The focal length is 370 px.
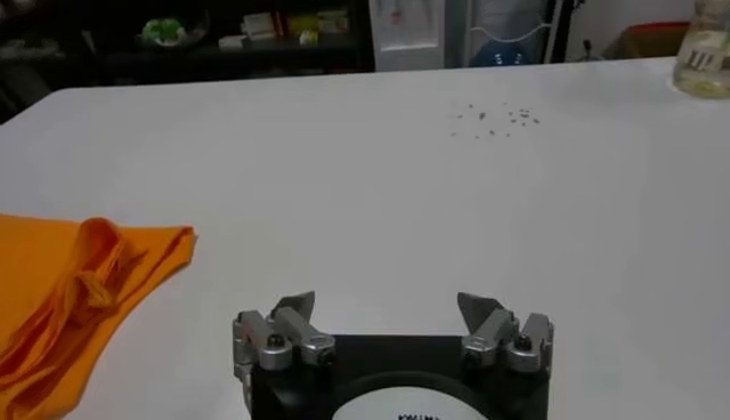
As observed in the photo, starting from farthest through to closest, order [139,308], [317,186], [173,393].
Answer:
[317,186]
[139,308]
[173,393]

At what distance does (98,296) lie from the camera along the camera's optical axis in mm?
343

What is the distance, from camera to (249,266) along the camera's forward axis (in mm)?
374

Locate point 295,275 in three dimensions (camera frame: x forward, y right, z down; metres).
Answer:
(0.359, -0.070, 0.061)

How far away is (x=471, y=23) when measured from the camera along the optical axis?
172.6cm

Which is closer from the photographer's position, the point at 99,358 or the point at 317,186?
the point at 99,358

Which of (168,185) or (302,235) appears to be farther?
(168,185)

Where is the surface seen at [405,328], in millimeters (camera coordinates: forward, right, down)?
(307, 30, 96)

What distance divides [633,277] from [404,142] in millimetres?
294

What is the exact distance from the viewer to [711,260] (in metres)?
0.315

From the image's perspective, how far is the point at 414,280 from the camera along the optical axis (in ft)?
1.112

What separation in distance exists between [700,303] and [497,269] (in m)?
0.152

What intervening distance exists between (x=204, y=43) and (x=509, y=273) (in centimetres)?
203.9

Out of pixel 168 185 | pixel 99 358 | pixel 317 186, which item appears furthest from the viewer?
pixel 168 185

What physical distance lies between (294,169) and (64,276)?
0.856 ft

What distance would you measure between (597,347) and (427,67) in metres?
1.535

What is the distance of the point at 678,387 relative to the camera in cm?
25.1

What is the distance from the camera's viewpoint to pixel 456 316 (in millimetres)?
308

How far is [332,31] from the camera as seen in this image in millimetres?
1789

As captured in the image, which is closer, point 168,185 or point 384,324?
point 384,324

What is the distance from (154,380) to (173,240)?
0.499ft

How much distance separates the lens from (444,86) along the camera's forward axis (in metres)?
0.590

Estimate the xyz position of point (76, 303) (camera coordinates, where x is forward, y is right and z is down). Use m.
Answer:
(0.338, -0.267, 0.083)
